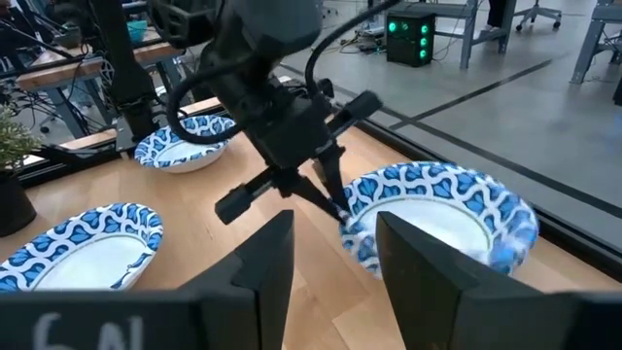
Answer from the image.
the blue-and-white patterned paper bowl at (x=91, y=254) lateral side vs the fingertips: left
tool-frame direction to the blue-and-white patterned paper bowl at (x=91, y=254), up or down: down
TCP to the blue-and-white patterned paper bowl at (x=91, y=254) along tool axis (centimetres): 24.8
